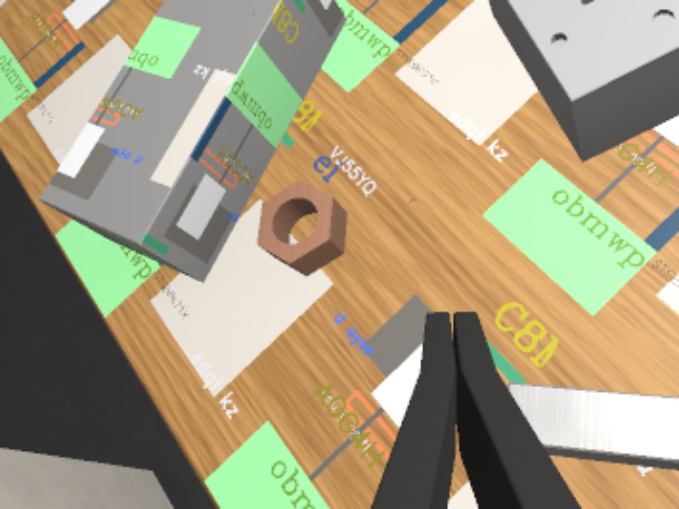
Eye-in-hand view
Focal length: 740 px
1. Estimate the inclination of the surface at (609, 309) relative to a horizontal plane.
0°
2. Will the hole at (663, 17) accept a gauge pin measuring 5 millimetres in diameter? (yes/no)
yes
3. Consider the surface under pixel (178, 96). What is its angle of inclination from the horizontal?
0°
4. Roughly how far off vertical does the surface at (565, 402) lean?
90°
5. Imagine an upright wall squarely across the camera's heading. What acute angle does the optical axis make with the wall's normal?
60°
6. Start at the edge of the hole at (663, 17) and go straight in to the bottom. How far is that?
3 millimetres
